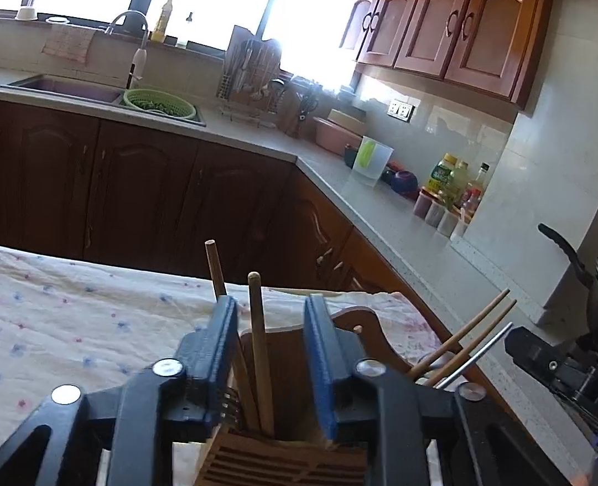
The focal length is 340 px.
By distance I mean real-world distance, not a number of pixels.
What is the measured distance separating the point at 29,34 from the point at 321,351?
1829mm

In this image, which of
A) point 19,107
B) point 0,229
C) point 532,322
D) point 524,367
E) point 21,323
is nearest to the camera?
point 524,367

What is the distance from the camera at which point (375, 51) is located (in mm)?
1321

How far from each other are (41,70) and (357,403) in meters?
1.773

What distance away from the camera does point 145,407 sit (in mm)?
64

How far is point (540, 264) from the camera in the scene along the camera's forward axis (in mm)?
693

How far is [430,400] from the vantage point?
73 millimetres

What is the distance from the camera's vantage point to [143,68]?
4.042ft

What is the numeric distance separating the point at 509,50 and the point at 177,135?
1088 millimetres

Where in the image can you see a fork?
[227,408]

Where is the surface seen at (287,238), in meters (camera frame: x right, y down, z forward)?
(-0.041, -0.015, 1.207)

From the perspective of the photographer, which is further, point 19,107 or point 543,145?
point 19,107

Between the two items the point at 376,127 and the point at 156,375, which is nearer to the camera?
the point at 156,375

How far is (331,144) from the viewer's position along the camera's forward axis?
1.588 metres

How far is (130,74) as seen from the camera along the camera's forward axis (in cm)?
119.4

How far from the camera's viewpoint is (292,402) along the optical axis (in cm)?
23.1

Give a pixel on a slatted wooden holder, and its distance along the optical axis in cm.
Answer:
(284, 463), 19.7 cm

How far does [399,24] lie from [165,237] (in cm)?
129.5

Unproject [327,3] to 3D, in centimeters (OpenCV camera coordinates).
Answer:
(19.7, -135.3, 159.5)
